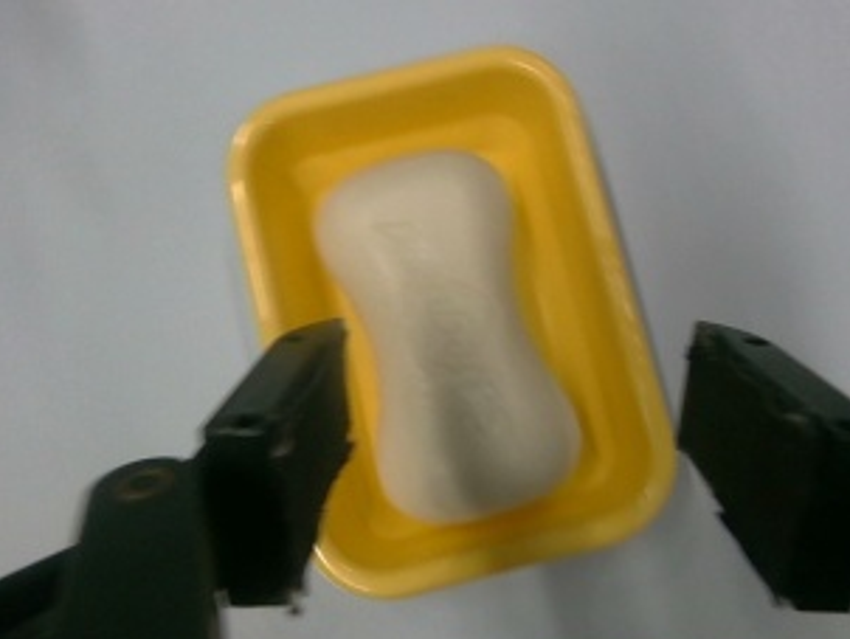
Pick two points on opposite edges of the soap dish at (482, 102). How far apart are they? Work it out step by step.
Physical span: about 12.7 cm
Edges: (389, 72), (512, 567)
Apparent span = sqrt((512 - 389)^2 + (567 - 72)^2) = 510 px
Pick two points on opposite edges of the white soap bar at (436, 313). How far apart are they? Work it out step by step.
Physical span: about 8.8 cm
Edges: (391, 162), (496, 509)
Apparent span = sqrt((496 - 391)^2 + (509 - 162)^2) = 363 px
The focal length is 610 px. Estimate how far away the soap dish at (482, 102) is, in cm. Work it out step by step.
Distance from the camera = focal length * physical span / apparent span = 610 * 12.7 / 510 = 15.2 cm
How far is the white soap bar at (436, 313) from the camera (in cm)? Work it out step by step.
Distance from the camera = focal length * physical span / apparent span = 610 * 8.8 / 363 = 14.8 cm
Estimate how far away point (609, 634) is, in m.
0.178
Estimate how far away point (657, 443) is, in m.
0.148
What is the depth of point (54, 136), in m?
0.193
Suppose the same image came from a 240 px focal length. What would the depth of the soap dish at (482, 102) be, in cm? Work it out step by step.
Distance from the camera = focal length * physical span / apparent span = 240 * 12.7 / 510 = 6.0 cm
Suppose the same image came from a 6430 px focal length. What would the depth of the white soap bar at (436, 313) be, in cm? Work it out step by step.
Distance from the camera = focal length * physical span / apparent span = 6430 * 8.8 / 363 = 155.9 cm
